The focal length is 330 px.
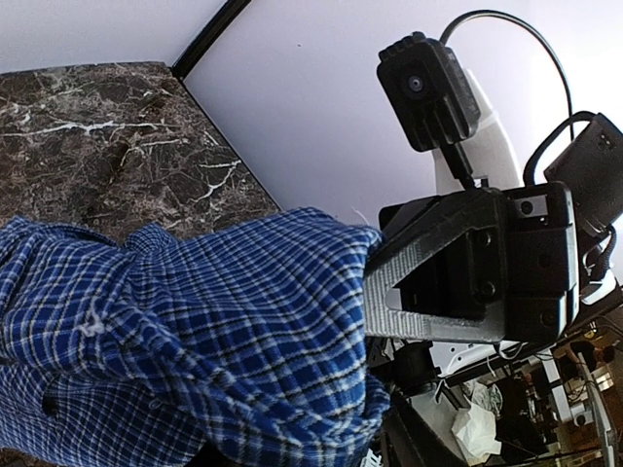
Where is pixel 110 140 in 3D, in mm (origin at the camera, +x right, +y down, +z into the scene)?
(-290, -134, 422)

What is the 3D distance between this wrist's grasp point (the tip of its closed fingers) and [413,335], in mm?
40

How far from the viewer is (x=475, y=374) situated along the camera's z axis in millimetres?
718

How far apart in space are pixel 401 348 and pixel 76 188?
53.8 cm

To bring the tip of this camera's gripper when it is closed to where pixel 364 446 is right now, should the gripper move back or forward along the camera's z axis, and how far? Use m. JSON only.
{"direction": "back", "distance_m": 0.025}

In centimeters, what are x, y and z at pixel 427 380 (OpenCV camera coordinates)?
(19.0, 23.5, 46.6)

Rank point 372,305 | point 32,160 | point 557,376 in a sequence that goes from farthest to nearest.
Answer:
1. point 557,376
2. point 32,160
3. point 372,305

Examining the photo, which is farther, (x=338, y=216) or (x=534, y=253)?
(x=338, y=216)

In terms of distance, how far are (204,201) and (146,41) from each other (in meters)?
0.351

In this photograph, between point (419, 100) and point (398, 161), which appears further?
point (398, 161)

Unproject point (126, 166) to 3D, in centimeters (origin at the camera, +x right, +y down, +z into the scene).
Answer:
(-25.9, -9.2, 42.5)

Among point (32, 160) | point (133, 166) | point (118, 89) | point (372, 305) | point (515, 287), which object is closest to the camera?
point (372, 305)

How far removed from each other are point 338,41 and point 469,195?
0.558 metres

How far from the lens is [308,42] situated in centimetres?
57.8

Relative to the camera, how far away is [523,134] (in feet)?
1.620

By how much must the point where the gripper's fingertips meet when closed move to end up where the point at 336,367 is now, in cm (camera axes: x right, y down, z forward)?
(0.4, -2.2, -1.9)

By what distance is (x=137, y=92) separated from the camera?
514 millimetres

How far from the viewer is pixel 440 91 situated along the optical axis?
13.0 centimetres

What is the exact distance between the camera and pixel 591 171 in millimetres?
140

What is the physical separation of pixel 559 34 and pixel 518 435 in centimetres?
401.1

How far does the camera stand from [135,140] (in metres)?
0.463

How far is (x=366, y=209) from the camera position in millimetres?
663

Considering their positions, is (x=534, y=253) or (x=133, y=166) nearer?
(x=534, y=253)

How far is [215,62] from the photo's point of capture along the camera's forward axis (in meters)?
0.659

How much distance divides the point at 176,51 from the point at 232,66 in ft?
0.439

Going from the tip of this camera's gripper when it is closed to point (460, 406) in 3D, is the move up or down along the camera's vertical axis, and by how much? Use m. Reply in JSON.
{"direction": "down", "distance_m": 0.439}

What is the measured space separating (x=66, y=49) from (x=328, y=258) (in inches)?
22.41
